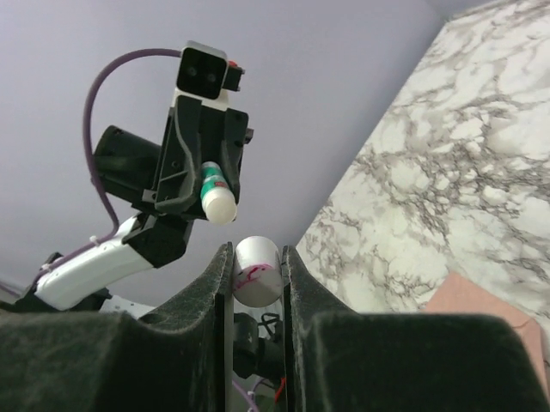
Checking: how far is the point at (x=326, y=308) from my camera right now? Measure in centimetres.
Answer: 8
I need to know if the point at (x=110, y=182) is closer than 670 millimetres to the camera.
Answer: yes
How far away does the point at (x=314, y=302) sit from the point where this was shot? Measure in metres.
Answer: 0.08
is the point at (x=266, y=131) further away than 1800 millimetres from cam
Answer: no
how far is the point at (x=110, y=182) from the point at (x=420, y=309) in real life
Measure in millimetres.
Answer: 406
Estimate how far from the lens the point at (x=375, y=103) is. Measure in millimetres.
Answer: 810
